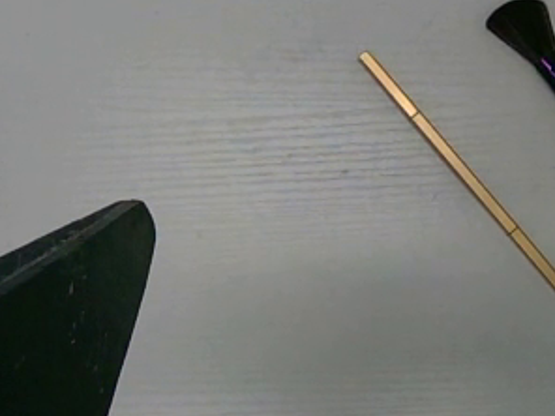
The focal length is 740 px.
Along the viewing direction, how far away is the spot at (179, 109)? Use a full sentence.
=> From the viewpoint of this photo, the spot at (179, 109) is 36.2 cm away.
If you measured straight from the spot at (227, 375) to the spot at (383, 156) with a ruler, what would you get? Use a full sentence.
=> The estimated distance from the spot at (383, 156) to the spot at (227, 375) is 12.5 cm.
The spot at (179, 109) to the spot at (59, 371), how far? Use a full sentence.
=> The spot at (179, 109) and the spot at (59, 371) sit about 25.3 cm from each other.
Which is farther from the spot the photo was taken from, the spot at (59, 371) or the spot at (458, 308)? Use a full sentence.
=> Of the two, the spot at (59, 371) and the spot at (458, 308), the farther is the spot at (458, 308).
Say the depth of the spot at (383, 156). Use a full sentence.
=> Along the camera's viewing axis, the spot at (383, 156) is 35.2 cm out.
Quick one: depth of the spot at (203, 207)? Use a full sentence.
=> The camera's distance to the spot at (203, 207) comes out to 36.0 cm.
